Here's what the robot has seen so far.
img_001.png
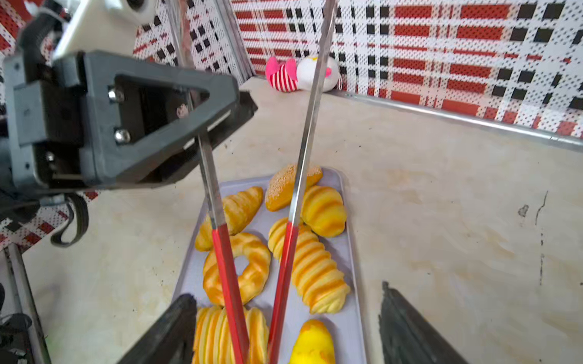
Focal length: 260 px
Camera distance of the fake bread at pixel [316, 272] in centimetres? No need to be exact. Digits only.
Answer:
34
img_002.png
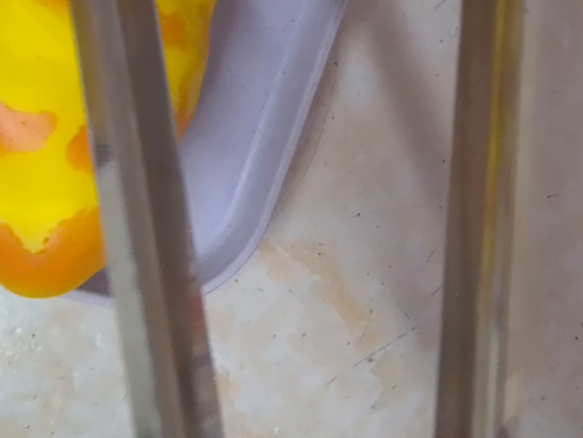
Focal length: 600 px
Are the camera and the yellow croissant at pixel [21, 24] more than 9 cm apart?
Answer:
Yes
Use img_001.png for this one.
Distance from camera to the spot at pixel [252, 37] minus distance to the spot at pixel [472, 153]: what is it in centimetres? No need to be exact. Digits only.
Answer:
33
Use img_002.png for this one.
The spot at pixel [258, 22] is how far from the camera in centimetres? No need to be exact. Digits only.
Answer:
17
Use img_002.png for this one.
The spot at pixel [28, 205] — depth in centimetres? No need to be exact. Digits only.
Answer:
13
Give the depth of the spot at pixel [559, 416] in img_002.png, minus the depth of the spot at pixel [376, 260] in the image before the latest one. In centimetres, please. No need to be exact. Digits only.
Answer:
-12
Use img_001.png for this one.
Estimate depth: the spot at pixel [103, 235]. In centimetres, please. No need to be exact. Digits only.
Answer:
53
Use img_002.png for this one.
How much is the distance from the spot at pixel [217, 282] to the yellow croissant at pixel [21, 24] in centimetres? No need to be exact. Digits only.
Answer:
8
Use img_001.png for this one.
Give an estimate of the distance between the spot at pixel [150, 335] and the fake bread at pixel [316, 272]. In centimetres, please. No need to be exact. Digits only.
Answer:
28
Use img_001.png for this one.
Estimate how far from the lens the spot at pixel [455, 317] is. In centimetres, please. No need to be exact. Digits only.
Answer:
31
